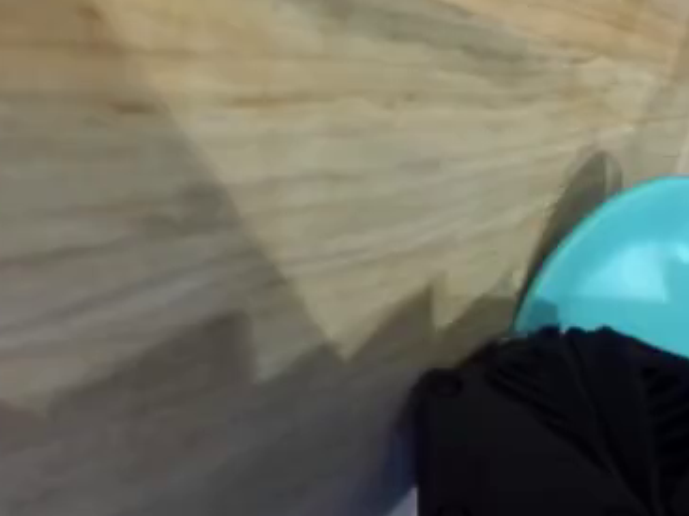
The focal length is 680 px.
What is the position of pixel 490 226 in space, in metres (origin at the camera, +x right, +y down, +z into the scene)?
(0.036, -0.008, 0.164)

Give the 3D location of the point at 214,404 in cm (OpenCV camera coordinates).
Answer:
(-1.9, 2.1, 10.1)

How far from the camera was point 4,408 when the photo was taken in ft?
0.245

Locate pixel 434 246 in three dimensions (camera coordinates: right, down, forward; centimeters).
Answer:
(1.9, -0.2, 14.3)

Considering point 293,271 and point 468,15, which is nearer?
point 293,271

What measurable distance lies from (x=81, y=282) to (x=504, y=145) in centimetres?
10.7

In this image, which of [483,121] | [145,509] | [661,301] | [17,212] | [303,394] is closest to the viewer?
[17,212]

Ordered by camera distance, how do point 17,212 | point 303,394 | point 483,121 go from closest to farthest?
point 17,212
point 303,394
point 483,121

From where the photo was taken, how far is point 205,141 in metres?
0.087

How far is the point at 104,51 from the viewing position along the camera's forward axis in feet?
0.241

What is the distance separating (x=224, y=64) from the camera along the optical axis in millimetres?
86

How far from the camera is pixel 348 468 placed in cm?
13.9

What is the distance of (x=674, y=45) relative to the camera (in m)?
0.257

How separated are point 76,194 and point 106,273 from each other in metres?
0.010

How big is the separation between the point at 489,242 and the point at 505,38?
48 mm

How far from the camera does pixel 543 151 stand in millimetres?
177

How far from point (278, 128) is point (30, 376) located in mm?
44

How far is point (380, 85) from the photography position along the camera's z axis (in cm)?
11.2

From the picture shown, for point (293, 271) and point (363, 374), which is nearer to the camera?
point (293, 271)

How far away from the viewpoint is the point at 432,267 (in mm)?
145

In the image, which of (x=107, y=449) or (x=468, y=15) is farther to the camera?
(x=468, y=15)
